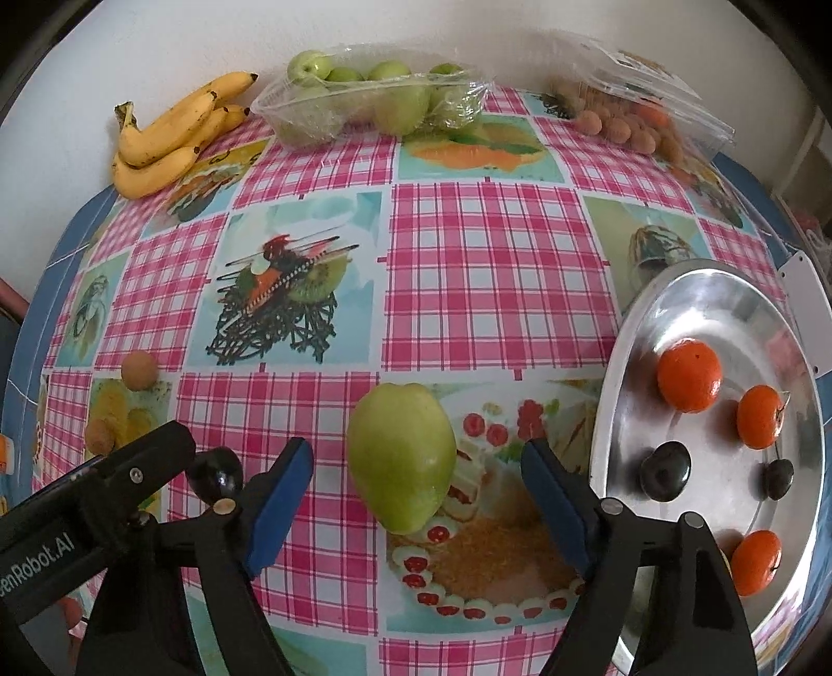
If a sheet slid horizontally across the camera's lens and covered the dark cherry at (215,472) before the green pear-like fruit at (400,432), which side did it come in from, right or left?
Left.
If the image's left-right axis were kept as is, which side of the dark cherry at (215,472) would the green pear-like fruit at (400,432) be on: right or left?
Right.
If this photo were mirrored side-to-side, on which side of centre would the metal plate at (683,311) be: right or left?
Left.
